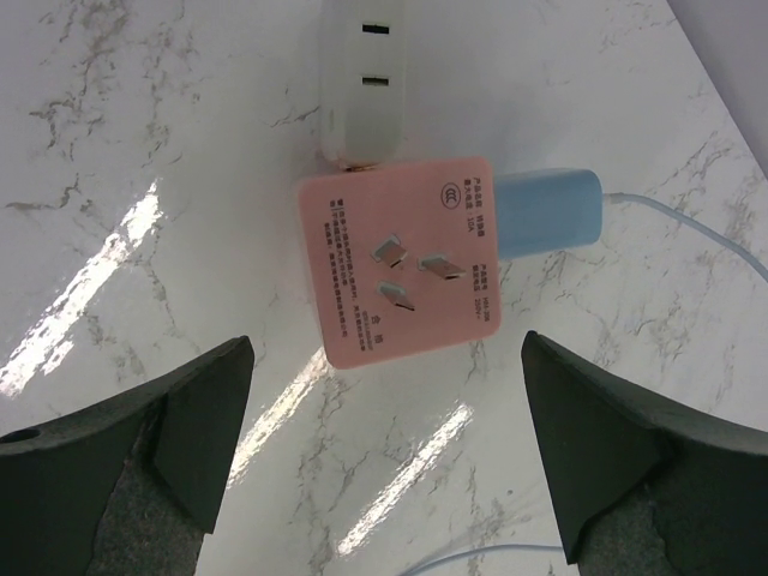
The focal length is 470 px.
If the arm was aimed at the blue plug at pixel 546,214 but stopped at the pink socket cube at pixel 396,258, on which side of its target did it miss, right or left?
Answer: Left
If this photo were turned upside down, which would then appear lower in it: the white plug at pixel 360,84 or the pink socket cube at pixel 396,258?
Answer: The white plug
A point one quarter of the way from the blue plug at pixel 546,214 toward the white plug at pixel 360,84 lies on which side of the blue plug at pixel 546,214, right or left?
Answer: Left
